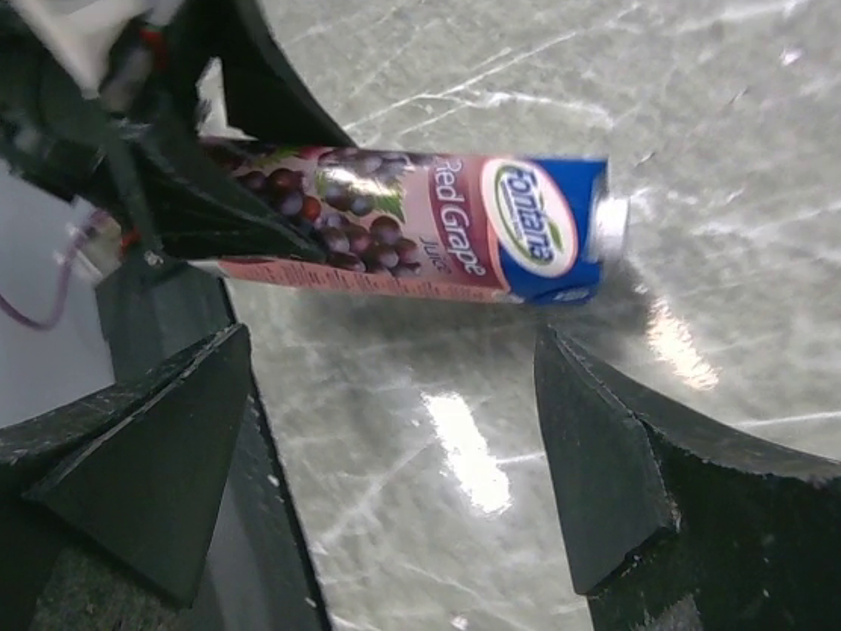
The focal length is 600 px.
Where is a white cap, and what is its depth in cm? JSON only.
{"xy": [608, 221], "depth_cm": 28.7}
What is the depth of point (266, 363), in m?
0.441
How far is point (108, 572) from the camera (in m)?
0.082
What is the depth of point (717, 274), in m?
0.331
